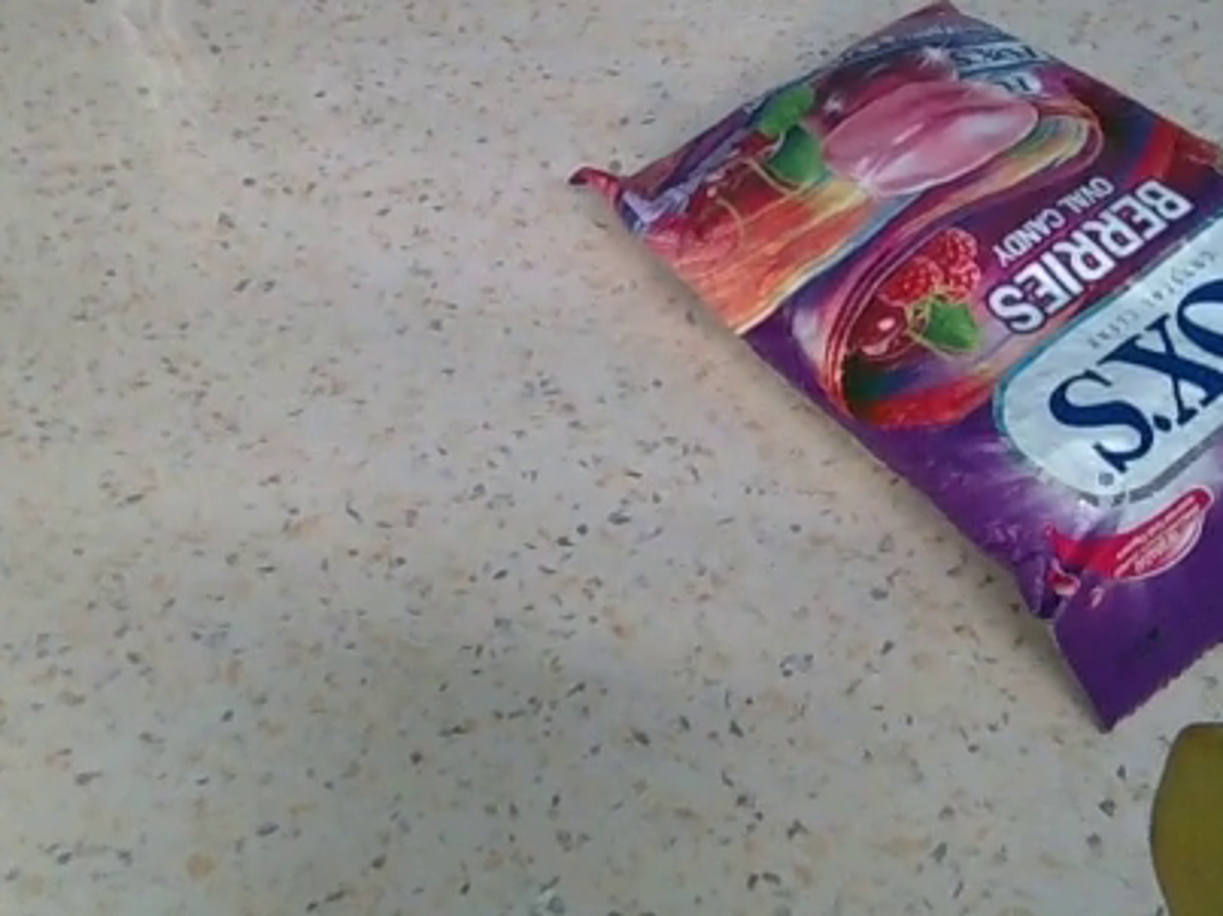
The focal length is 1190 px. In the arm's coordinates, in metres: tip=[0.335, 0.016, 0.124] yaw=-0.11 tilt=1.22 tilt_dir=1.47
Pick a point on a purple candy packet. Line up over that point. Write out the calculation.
Purple candy packet: pixel (1063, 307)
Spot straight below the gripper: below the picture
Offset right in the picture ≈ 0.098 m
Offset up in the picture ≈ 0.132 m
Picture right, in the arm's axes = (cos(yaw), sin(yaw)) = (cos(-0.11), sin(-0.11)) = (0.994, -0.110)
Picture up, in the arm's axes = (-sin(yaw), cos(yaw)) = (0.110, 0.994)
Move = offset right × picture right + offset up × picture up = 0.098 × (0.994, -0.110) + 0.132 × (0.110, 0.994) = (0.112, 0.120) m
Goal = tip + move = (0.335, 0.016) + (0.112, 0.120) = (0.447, 0.136) m
Length of the move = √(0.112² + 0.120²) = 0.164 m
Already lined up (within 0.02 m)? 0.164 ≥ 0.02, so no
